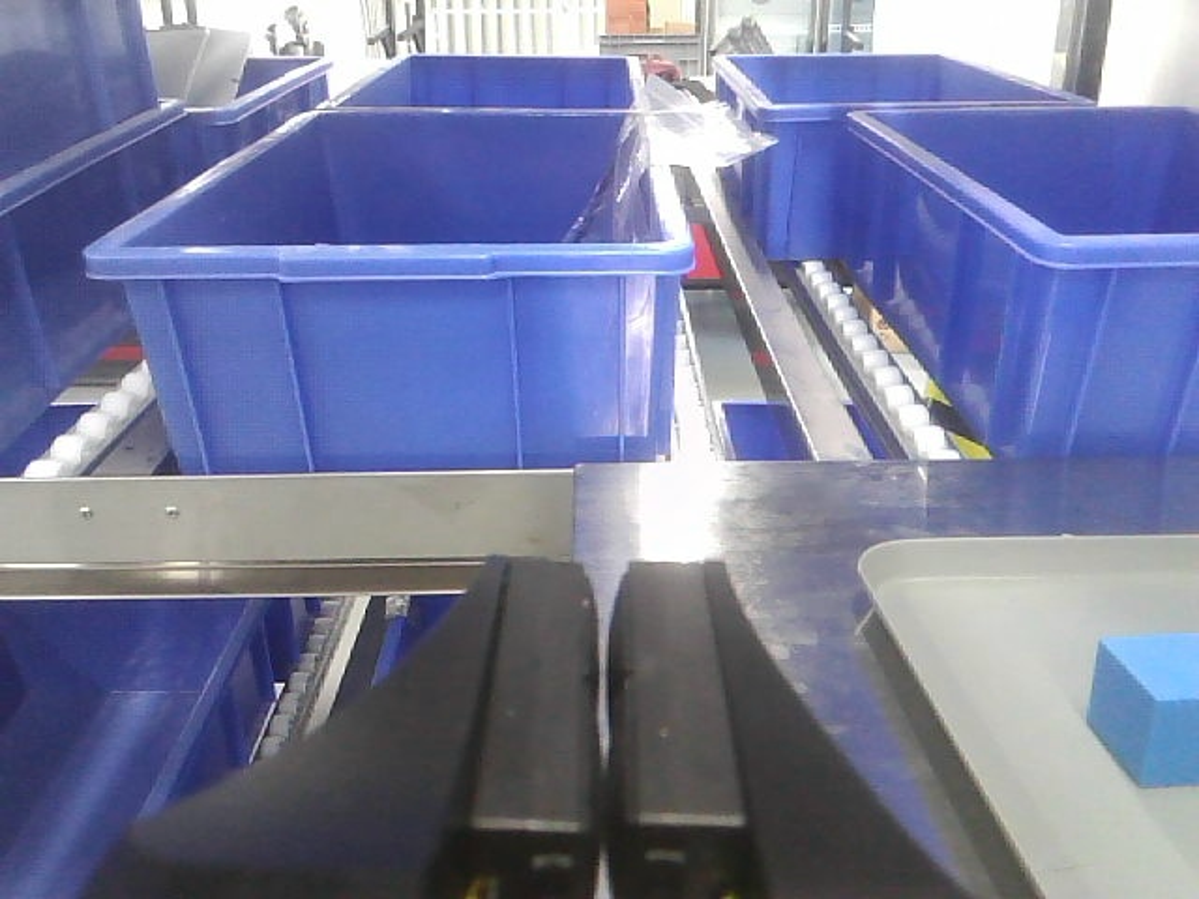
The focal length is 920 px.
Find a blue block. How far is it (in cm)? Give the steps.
Position in the image: (1147, 703)
Edge pixels: (1141, 635), (1141, 787)
Apparent size = 787 - 635 = 152 px
Real size: about 4.9 cm
Depth = focal length * real size / apparent size = 920 * 4.9 / 152 = 29.7 cm
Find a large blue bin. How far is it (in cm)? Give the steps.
Position in the image: (396, 281)
Edge pixels: (128, 295), (677, 284)
Apparent size = sqrt((677 - 128)^2 + (295 - 284)^2) = 549 px
Real size: about 31.7 cm
Depth = focal length * real size / apparent size = 920 * 31.7 / 549 = 53.1 cm
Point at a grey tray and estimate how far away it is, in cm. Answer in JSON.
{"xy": [975, 628], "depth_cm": 38.7}
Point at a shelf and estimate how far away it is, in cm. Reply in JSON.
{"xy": [283, 515], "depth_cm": 59.7}
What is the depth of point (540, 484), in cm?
58.7
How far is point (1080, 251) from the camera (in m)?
0.52
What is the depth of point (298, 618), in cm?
119.8
